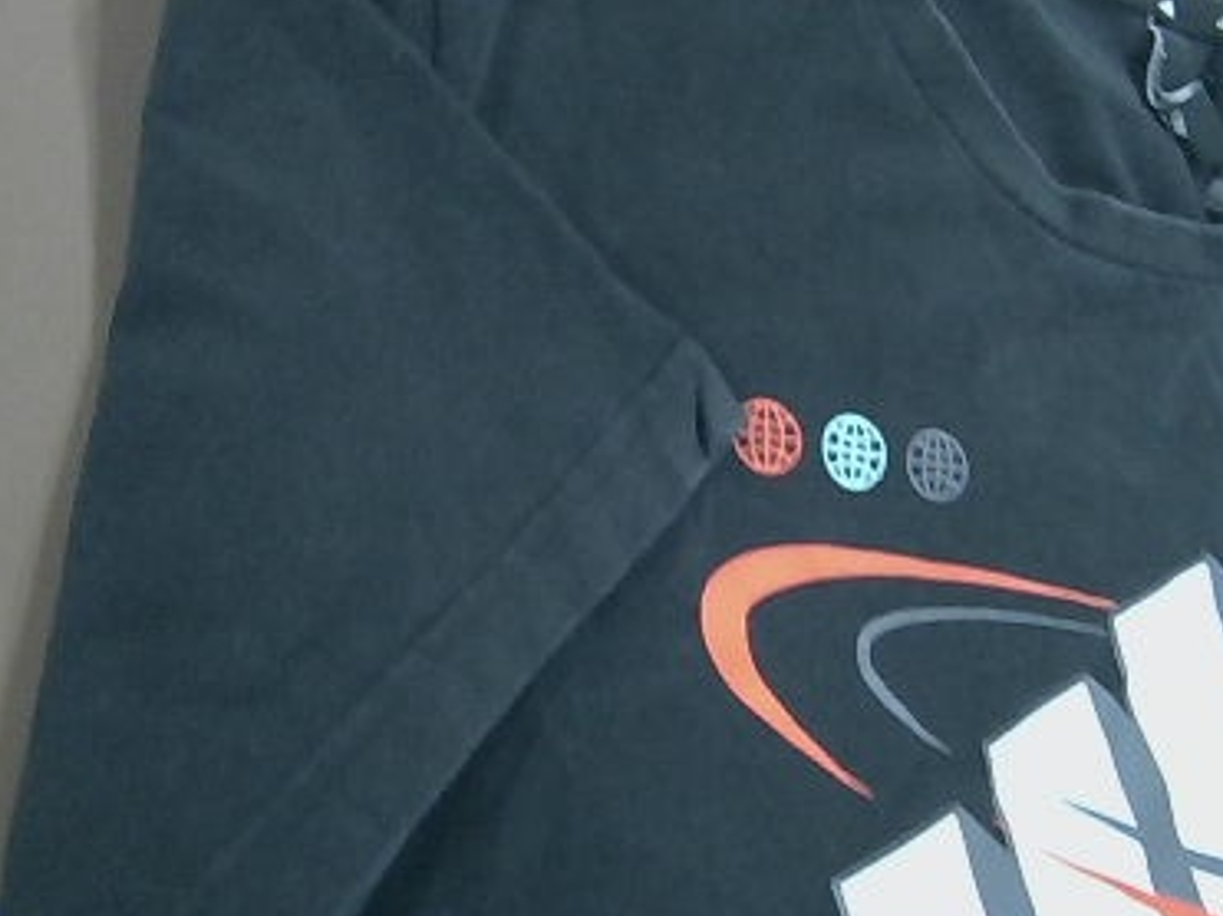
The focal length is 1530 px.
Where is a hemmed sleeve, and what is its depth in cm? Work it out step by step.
Location: (390, 436)
Opposite edges: (91, 437), (651, 541)
Apparent size = sqrt((651 - 91)^2 + (541 - 437)^2) = 570 px
Real size ≈ 11.5 cm
Depth = focal length * real size / apparent size = 1530 * 11.5 / 570 = 30.9 cm
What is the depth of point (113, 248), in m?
0.307
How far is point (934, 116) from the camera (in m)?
0.389
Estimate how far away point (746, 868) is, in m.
0.336
